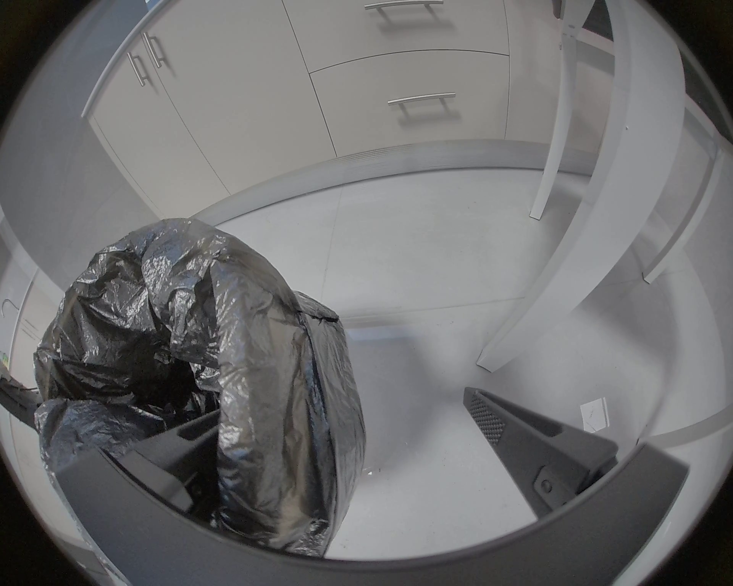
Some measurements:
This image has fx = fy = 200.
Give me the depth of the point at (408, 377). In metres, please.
0.250 m
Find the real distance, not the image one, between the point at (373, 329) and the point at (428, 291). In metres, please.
0.109 m
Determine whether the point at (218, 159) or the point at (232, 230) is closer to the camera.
the point at (218, 159)
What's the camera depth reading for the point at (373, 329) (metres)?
0.301 m
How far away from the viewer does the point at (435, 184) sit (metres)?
0.483 m
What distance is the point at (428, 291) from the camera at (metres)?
0.314 m
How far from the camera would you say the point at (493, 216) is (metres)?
0.376 m
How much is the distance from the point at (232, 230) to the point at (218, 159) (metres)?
0.257 m
